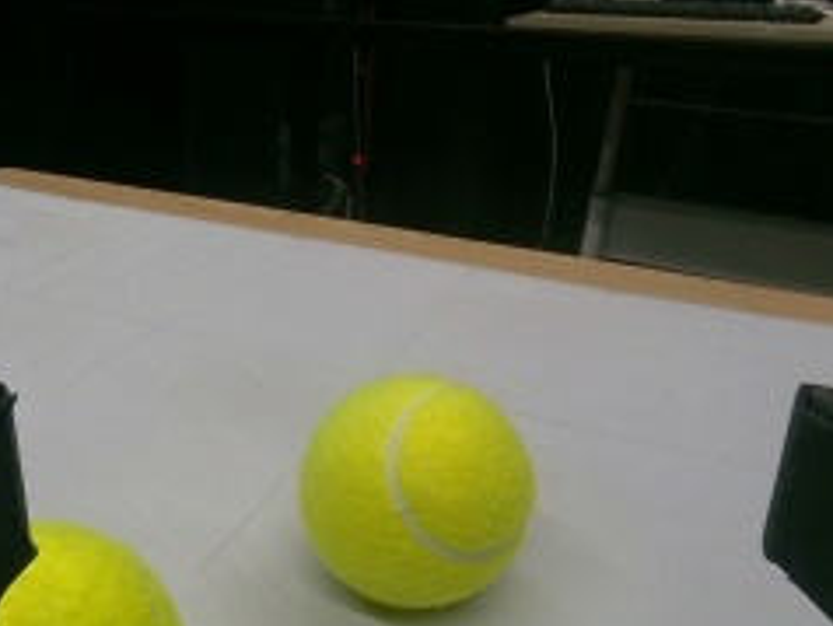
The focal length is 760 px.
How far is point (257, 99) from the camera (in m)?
1.564
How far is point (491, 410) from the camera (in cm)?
20.7
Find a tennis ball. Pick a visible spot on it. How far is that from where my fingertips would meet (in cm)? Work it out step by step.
Where the fingertips would meet: pixel (391, 432), depth ≈ 11.2 cm
Tennis ball: pixel (418, 470), depth ≈ 18.9 cm
Forward = object depth - fingertip depth = 18.9 - 11.2 = 7.7 cm
Right of the fingertips ≈ 1.3 cm
Down from the fingertips ≈ 1.4 cm
Distance = √(forward² + right² + down²) = √(7.7² + 1.3² + 1.4²) = 7.9 cm
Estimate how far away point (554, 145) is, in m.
1.539
